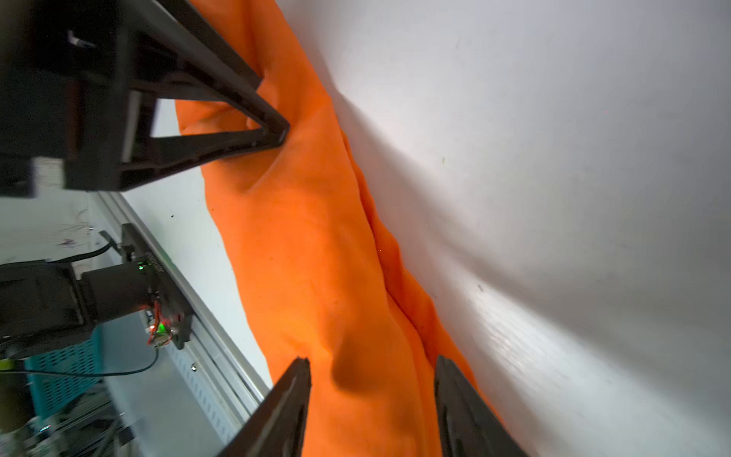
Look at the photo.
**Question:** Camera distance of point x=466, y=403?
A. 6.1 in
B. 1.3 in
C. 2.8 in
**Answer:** C. 2.8 in

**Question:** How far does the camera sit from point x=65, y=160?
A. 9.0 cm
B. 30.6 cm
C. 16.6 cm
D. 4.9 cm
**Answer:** A. 9.0 cm

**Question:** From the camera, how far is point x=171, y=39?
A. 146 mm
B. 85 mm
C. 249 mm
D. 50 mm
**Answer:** B. 85 mm

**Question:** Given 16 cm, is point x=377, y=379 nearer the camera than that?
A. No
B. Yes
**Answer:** B. Yes

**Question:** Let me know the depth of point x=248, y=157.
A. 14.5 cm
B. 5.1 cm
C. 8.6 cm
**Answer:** A. 14.5 cm

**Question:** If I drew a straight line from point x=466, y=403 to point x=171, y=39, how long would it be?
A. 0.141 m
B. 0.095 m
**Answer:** A. 0.141 m

